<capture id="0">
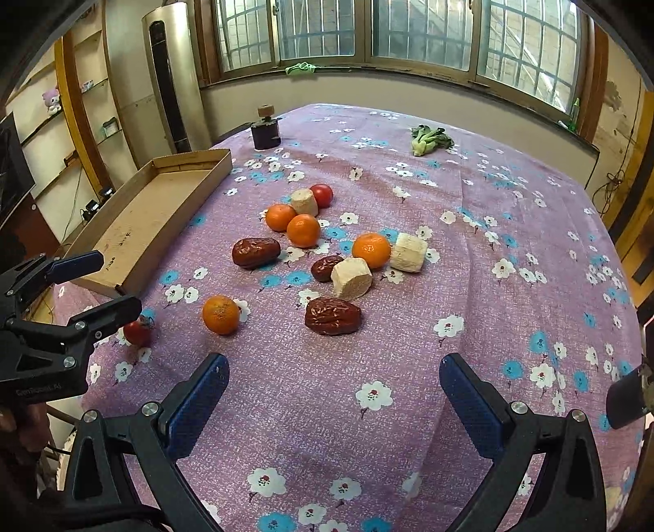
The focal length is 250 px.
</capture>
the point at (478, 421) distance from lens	6.9 cm
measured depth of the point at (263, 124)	41.5 cm
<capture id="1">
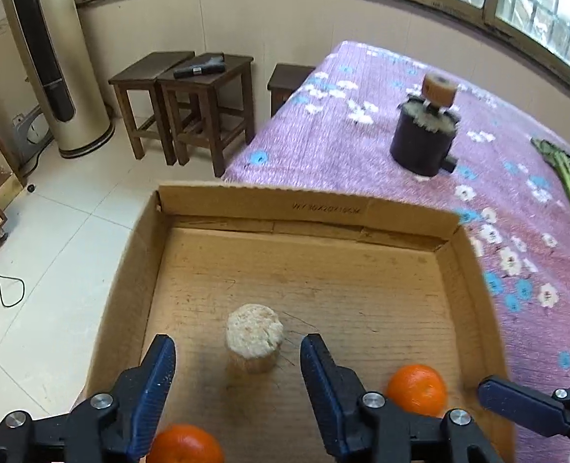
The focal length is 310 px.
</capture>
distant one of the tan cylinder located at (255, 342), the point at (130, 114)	The point at (130, 114)
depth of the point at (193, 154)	148.0 cm
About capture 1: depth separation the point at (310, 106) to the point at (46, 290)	60.8 cm
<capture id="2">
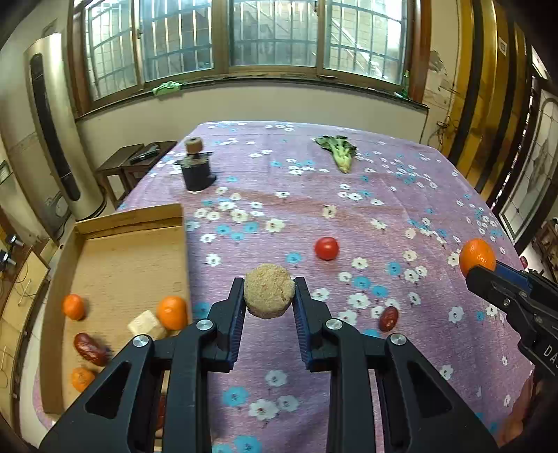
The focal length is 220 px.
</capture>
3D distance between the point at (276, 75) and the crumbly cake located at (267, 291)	139.3 cm
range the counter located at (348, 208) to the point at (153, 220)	30.2 cm
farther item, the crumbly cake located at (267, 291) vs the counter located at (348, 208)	The counter
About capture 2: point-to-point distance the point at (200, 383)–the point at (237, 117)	141.1 cm
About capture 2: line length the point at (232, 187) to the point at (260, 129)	32.8 cm
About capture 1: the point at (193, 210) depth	17.8 cm
